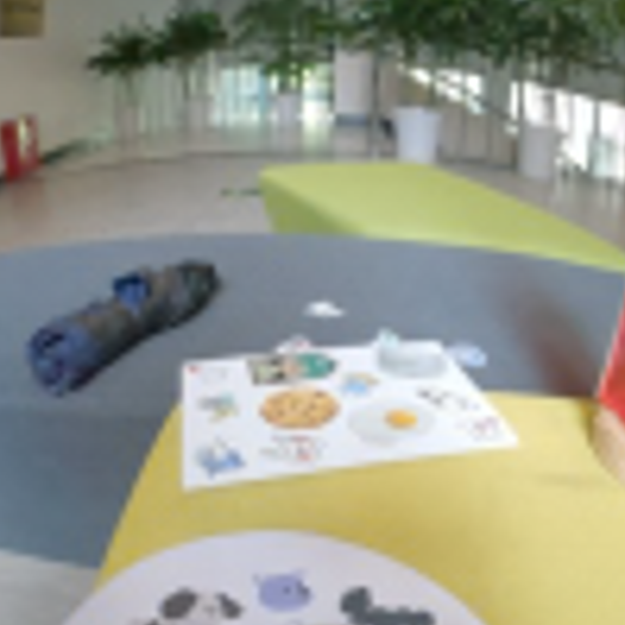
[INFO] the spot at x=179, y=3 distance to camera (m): 5.63
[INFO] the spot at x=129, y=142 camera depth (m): 5.86
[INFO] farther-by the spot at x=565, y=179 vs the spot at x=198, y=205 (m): 1.15
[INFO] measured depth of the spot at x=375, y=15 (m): 3.47
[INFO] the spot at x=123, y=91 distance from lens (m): 5.89
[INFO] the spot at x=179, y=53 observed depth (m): 5.73
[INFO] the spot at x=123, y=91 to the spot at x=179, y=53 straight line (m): 0.79
